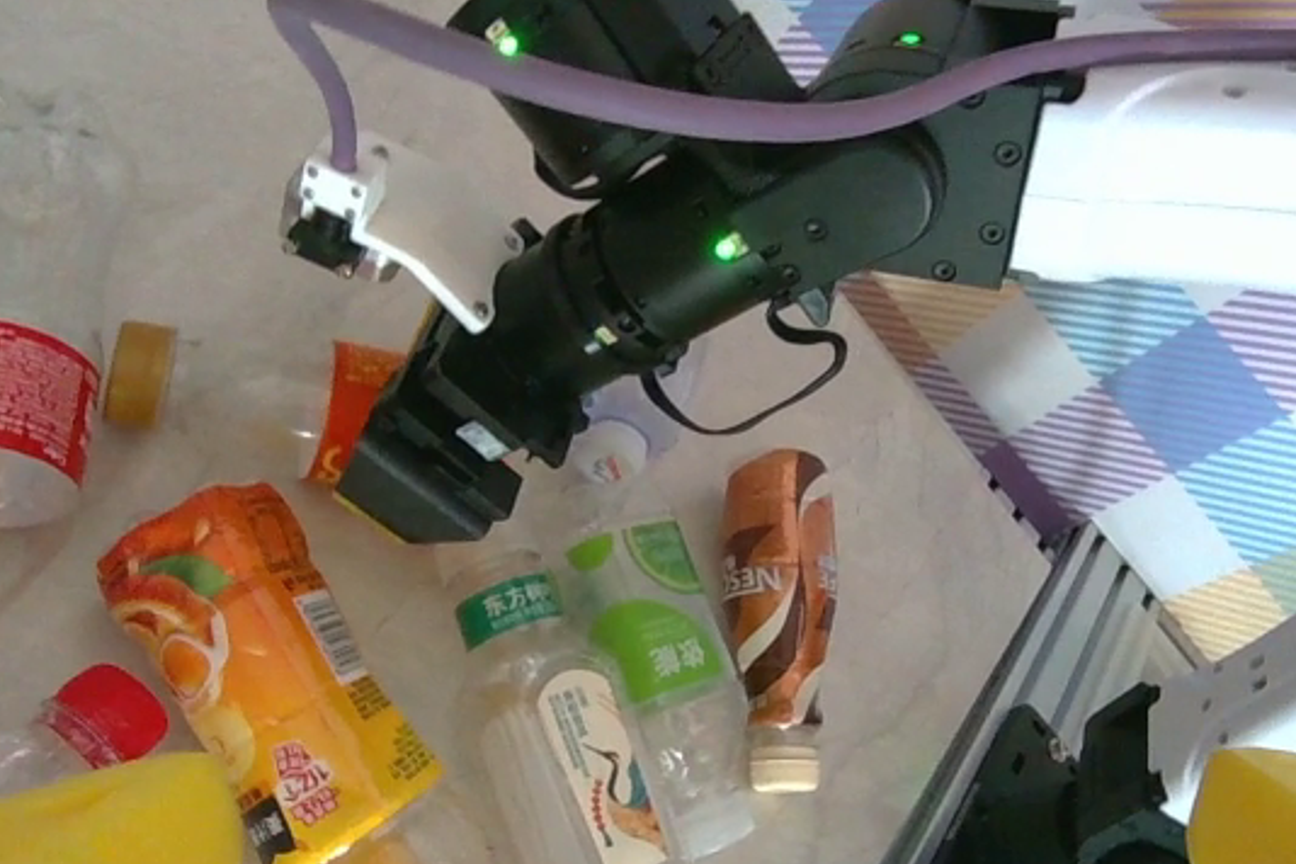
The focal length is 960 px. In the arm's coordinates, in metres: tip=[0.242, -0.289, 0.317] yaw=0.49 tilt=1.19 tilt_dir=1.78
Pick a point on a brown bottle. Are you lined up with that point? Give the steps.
Brown bottle: at (780, 598)
Where the gripper would land if it went straight down: below the picture
Gap right in the picture ≈ 0.204 m
Gap up in the picture ≈ 0.186 m
Picture right, in the arm's axes = (cos(yaw), sin(yaw)) = (cos(0.49), sin(0.49)) = (0.882, 0.471)
Picture up, in the arm's axes = (-sin(yaw), cos(yaw)) = (-0.471, 0.882)
Move = gap right × picture right + gap up × picture up = 0.204 × (0.882, 0.471) + 0.186 × (-0.471, 0.882) = (0.092, 0.260) m
New position = tip + move = (0.242, -0.289) + (0.092, 0.260) = (0.334, -0.029) m
Distance to move = √(0.092² + 0.260²) = 0.276 m
Lined up (within 0.02 m)? 0.276 ≥ 0.02, so no
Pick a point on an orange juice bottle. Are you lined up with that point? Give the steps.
Orange juice bottle: at (260, 671)
Where the gripper would land if it went straight down: below the picture
Gap right in the picture ≈ -0.012 m
Gap up in the picture ≈ 0.096 m
Picture right, in the arm's axes = (cos(yaw), sin(yaw)) = (cos(0.49), sin(0.49)) = (0.882, 0.471)
Picture up, in the arm's axes = (-sin(yaw), cos(yaw)) = (-0.471, 0.882)
Move = gap right × picture right + gap up × picture up = -0.012 × (0.882, 0.471) + 0.096 × (-0.471, 0.882) = (-0.056, 0.079) m
New position = tip + move = (0.242, -0.289) + (-0.056, 0.079) = (0.186, -0.210) m
Distance to move = √((-0.056)² + 0.079²) = 0.097 m
Lined up (within 0.02 m)? 0.097 ≥ 0.02, so no
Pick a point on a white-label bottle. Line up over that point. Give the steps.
White-label bottle: at (561, 743)
Where the gripper would land if it went straight down: below the picture
Gap right in the picture ≈ 0.094 m
Gap up in the picture ≈ 0.093 m
Picture right, in the arm's axes = (cos(yaw), sin(yaw)) = (cos(0.49), sin(0.49)) = (0.882, 0.471)
Picture up, in the arm's axes = (-sin(yaw), cos(yaw)) = (-0.471, 0.882)
Move = gap right × picture right + gap up × picture up = 0.094 × (0.882, 0.471) + 0.093 × (-0.471, 0.882) = (0.039, 0.126) m
New position = tip + move = (0.242, -0.289) + (0.039, 0.126) = (0.281, -0.163) m
Distance to move = √(0.039² + 0.126²) = 0.132 m
Lined up to begin with (within 0.02 m)? 0.132 ≥ 0.02, so no
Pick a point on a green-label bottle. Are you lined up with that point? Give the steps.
Green-label bottle: at (658, 661)
Where the gripper would land if it went straight down: below the picture
Gap right in the picture ≈ 0.135 m
Gap up in the picture ≈ 0.136 m
Picture right, in the arm's axes = (cos(yaw), sin(yaw)) = (cos(0.49), sin(0.49)) = (0.882, 0.471)
Picture up, in the arm's axes = (-sin(yaw), cos(yaw)) = (-0.471, 0.882)
Move = gap right × picture right + gap up × picture up = 0.135 × (0.882, 0.471) + 0.136 × (-0.471, 0.882) = (0.055, 0.184) m
New position = tip + move = (0.242, -0.289) + (0.055, 0.184) = (0.297, -0.105) m
Distance to move = √(0.055² + 0.184²) = 0.192 m
Lined up (within 0.02 m)? 0.192 ≥ 0.02, so no
